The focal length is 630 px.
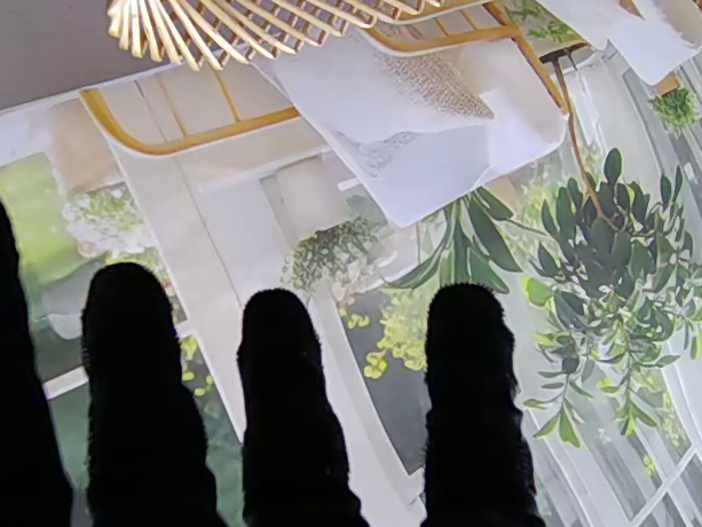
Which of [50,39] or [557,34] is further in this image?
[557,34]

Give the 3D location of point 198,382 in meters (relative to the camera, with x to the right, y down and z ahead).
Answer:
(-0.124, 0.096, 0.497)

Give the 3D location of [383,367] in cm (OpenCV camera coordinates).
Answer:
(2.8, 9.7, 59.8)

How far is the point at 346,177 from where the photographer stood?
0.59 meters

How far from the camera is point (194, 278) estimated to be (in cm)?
50.9

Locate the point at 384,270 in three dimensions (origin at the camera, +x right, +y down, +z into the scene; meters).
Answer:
(0.029, 0.007, 0.602)

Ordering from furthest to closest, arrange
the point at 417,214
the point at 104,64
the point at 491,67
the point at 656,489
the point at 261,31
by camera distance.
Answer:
the point at 656,489 > the point at 491,67 > the point at 417,214 > the point at 104,64 > the point at 261,31

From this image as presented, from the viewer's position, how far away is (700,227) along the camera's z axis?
104.9 centimetres

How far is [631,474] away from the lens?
2.751ft

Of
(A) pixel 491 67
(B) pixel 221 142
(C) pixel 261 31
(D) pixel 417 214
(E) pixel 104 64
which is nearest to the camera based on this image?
(C) pixel 261 31

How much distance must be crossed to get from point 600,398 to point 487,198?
1.007 ft

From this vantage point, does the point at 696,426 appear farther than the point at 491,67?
Yes

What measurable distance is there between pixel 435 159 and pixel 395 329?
0.18 meters

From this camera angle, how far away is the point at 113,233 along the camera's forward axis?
487mm

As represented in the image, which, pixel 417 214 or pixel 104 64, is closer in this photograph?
pixel 104 64

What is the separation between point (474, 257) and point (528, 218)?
11.5 centimetres

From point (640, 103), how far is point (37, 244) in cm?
86.8

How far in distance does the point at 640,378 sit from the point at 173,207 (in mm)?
685

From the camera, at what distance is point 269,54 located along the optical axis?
342 mm

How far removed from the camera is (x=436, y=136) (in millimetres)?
661

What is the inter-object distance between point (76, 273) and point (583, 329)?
620mm

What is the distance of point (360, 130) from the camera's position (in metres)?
0.60

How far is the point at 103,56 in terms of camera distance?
44.3 cm
